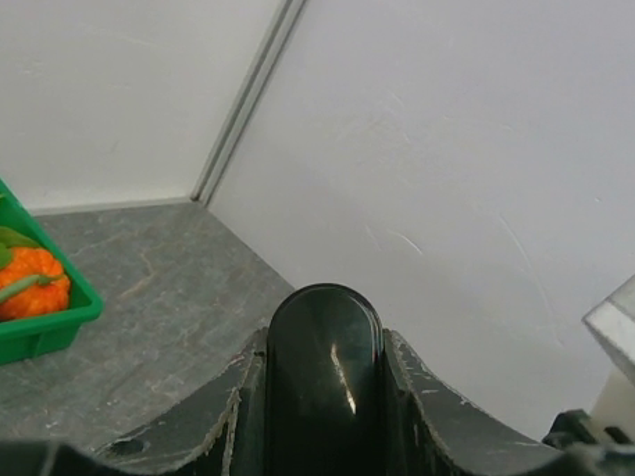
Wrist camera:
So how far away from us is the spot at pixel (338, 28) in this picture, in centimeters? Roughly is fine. Around 84 cm.
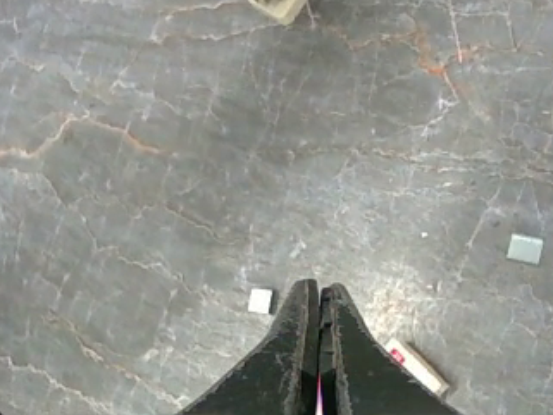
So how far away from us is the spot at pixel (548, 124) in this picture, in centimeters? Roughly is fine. Around 32 cm.
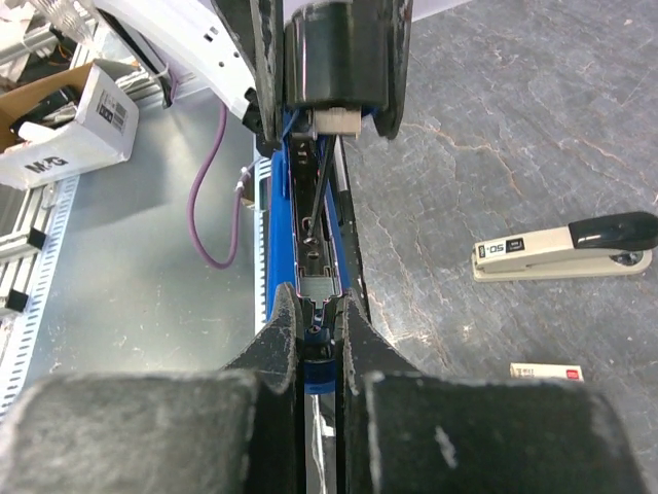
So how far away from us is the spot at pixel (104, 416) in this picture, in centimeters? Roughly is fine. Around 3 cm.
